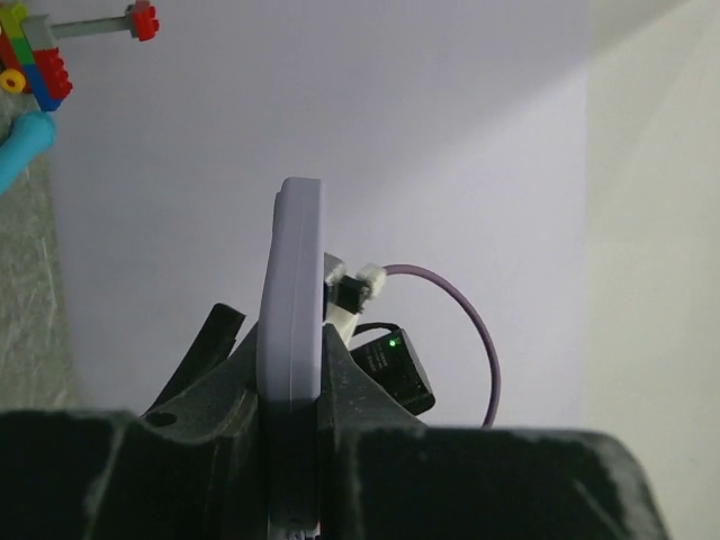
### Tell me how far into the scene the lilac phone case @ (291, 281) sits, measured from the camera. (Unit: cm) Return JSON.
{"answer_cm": 10.2}

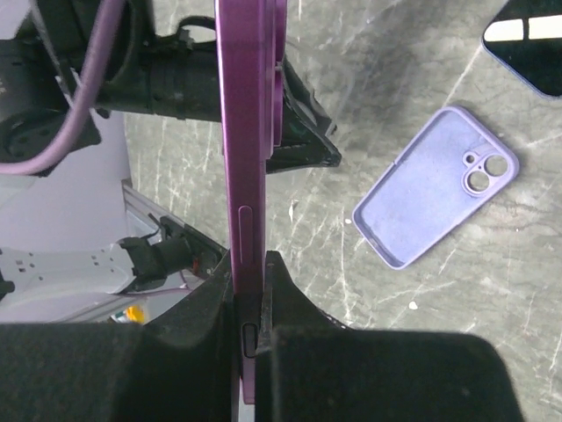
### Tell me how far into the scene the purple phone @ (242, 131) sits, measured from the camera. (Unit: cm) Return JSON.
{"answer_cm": 7.8}

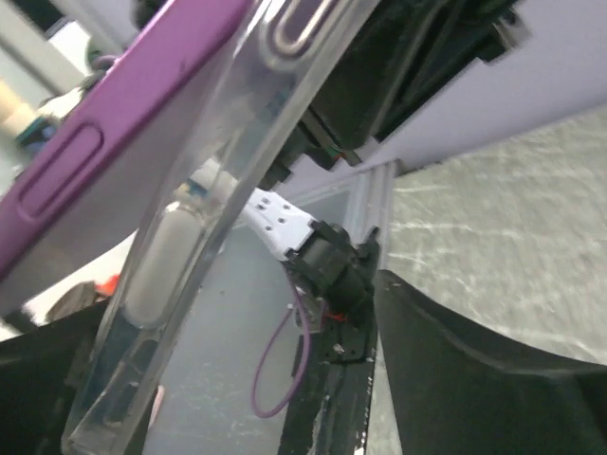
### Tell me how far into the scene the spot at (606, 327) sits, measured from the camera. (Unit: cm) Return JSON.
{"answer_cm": 40.0}

